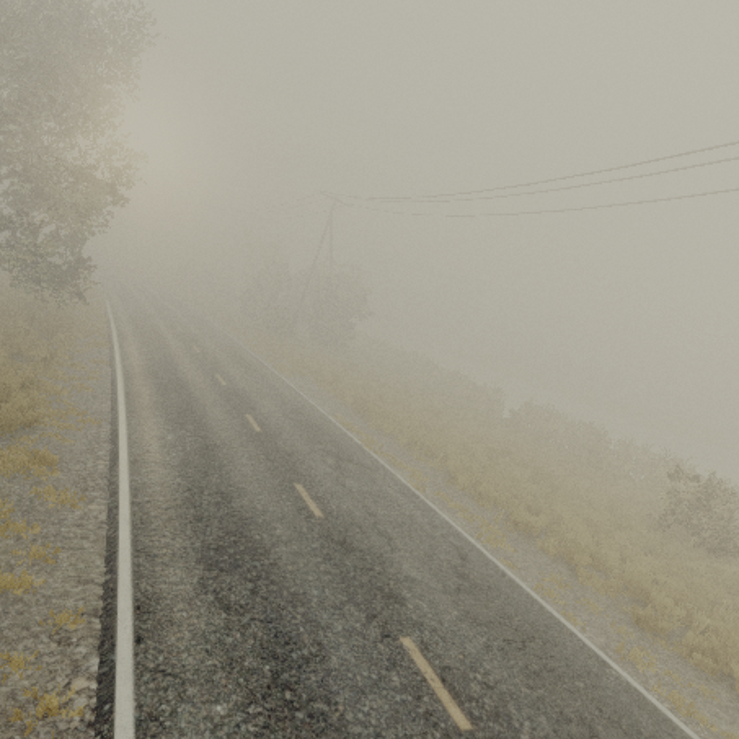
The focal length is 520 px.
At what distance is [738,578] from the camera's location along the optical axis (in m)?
13.5

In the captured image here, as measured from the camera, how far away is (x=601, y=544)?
14.5 meters

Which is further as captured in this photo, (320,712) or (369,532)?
(369,532)

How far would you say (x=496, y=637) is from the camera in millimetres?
8211

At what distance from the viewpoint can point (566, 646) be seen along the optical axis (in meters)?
8.64

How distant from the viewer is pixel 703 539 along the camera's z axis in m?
16.2

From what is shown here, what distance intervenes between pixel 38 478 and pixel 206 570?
4.07 metres

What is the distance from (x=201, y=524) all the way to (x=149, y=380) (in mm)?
9520

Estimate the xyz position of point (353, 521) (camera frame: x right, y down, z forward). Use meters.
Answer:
(-0.36, 3.09, 10.75)

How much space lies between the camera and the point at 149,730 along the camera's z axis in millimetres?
5056

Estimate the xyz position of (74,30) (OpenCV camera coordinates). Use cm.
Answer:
(-1107, -1268, 1865)

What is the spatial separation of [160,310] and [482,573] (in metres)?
30.9

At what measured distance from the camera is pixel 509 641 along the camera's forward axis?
323 inches

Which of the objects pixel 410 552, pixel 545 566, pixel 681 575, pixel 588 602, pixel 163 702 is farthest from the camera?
pixel 681 575

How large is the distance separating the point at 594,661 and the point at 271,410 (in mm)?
11786

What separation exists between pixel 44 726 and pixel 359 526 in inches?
250

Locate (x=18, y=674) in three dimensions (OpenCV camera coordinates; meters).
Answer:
(-3.65, 3.16, 5.38)

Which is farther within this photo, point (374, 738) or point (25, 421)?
point (25, 421)

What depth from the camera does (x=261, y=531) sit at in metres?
9.28

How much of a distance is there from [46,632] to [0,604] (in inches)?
29.6

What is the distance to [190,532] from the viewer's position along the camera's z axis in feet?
28.3

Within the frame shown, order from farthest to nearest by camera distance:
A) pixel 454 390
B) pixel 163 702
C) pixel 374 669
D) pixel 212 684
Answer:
pixel 454 390 → pixel 374 669 → pixel 212 684 → pixel 163 702

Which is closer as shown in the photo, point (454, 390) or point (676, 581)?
point (676, 581)
